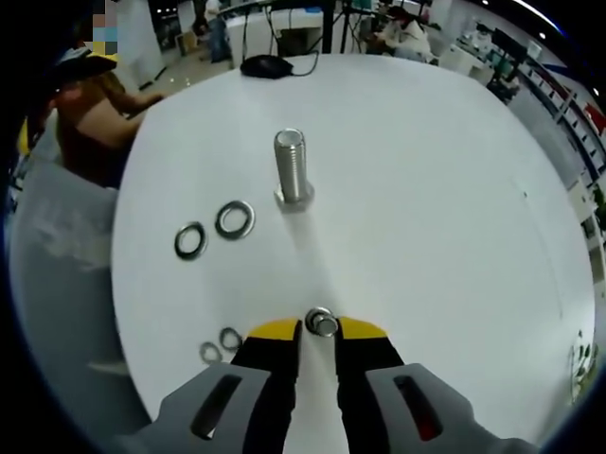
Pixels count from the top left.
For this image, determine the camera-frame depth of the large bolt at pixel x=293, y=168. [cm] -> 12.5 cm
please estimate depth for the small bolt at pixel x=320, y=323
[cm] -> 12.5 cm
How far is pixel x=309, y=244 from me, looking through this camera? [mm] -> 154 mm
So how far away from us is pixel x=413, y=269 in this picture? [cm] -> 14.6 cm
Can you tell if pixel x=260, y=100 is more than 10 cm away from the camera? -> yes
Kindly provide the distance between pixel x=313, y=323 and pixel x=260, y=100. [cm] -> 28.5 cm
